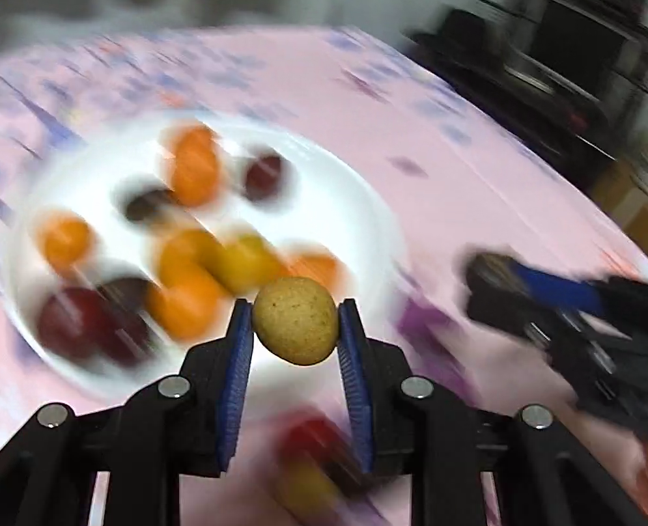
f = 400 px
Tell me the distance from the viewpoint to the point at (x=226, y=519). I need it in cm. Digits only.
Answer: 15.3
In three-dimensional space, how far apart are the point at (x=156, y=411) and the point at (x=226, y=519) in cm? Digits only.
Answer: 12.4
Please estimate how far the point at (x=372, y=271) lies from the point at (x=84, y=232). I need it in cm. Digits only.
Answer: 17.8
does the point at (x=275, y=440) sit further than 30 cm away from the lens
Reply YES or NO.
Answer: NO
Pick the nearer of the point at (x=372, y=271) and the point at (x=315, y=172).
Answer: point at (x=372, y=271)
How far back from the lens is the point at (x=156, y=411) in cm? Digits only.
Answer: 6.9
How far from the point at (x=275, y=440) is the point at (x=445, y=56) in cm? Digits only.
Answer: 124.6
